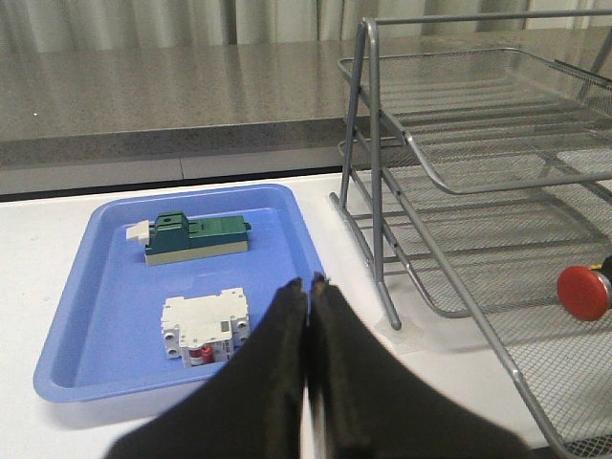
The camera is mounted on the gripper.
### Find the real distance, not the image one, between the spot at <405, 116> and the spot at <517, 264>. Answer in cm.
around 21 centimetres

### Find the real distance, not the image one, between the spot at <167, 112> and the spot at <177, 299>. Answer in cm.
around 40 centimetres

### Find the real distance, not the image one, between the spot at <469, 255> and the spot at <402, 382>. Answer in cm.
around 50 centimetres

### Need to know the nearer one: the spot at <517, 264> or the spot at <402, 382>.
the spot at <402, 382>

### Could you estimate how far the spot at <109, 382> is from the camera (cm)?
around 41 centimetres

